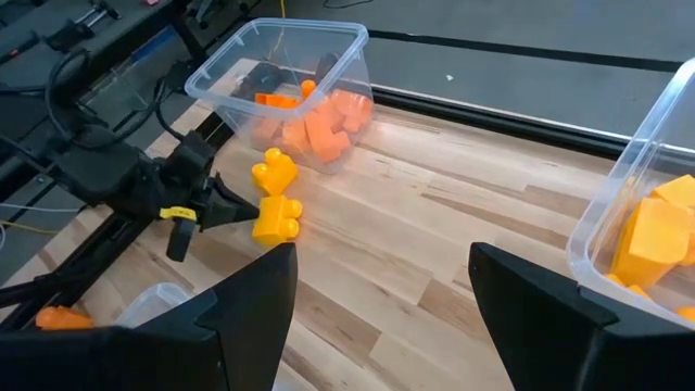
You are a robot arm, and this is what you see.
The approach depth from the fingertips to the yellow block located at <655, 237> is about 7.2 inches.
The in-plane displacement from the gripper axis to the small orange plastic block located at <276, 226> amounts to 4.6 inches left and 6.0 inches down.
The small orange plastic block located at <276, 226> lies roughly 15.4 inches from the fingertips.
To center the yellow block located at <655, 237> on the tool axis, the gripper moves 10.1 inches right and 3.5 inches down.
